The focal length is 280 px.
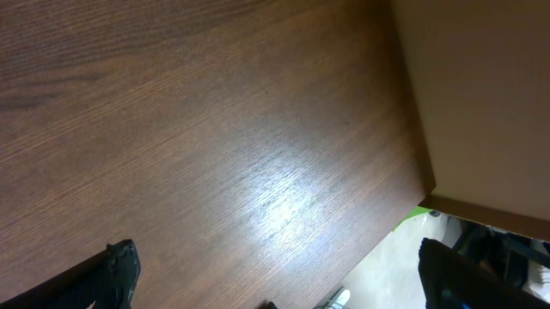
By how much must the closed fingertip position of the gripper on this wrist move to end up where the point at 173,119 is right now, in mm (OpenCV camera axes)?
(-97, -68, 177)

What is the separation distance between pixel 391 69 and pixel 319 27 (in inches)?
5.48

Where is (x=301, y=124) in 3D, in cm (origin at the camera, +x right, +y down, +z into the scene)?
(3.5, -3.5, 34.5)

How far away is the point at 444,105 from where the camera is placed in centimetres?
41.1

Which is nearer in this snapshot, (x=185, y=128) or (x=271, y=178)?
(x=185, y=128)

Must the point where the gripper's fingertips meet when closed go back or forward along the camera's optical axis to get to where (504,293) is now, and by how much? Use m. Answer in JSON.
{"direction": "back", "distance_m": 0.034}

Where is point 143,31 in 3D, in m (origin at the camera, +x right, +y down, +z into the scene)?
(-0.117, -0.111, 0.251)

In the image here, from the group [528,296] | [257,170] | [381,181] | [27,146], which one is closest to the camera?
[528,296]

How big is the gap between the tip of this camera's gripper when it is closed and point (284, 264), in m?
0.285

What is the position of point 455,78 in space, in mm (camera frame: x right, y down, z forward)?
(252, -103, 381)

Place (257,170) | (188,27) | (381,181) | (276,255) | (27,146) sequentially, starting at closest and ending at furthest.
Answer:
(27,146), (188,27), (257,170), (276,255), (381,181)

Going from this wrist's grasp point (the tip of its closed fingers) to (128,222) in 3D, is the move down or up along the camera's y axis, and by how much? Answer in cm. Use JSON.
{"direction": "down", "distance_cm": 3.1}

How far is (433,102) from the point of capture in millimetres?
422

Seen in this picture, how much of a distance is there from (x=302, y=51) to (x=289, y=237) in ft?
0.757

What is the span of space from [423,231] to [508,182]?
1.413 metres

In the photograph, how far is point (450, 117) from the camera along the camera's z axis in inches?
16.19

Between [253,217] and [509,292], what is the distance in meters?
0.281

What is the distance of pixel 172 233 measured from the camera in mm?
285

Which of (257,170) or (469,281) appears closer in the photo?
(469,281)

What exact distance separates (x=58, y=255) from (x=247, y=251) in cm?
18.3

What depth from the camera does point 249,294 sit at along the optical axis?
33.8 cm

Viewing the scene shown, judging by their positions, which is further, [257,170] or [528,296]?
[257,170]

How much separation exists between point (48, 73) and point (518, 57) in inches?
18.70

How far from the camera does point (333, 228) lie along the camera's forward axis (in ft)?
1.280

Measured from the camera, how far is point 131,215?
265 millimetres

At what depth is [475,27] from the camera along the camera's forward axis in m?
0.335

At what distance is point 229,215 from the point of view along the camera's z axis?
0.313 m
